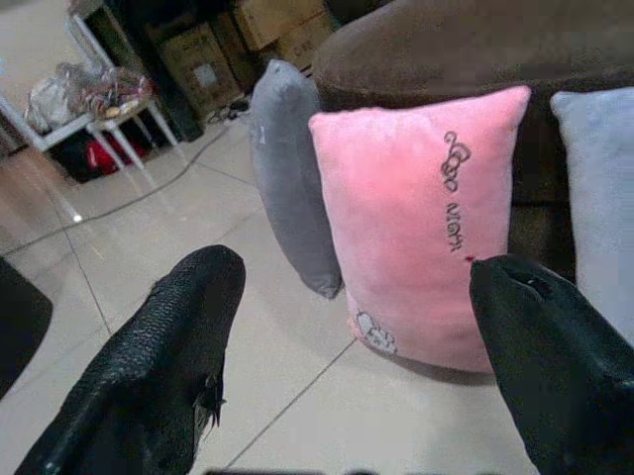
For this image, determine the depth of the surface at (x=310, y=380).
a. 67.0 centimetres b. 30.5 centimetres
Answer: a.
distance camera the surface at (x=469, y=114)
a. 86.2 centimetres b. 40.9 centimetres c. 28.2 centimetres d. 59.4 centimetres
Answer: b.
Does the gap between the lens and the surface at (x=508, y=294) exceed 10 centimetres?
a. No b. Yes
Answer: a.
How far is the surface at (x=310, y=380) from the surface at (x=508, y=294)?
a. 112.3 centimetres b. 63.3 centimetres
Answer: b.
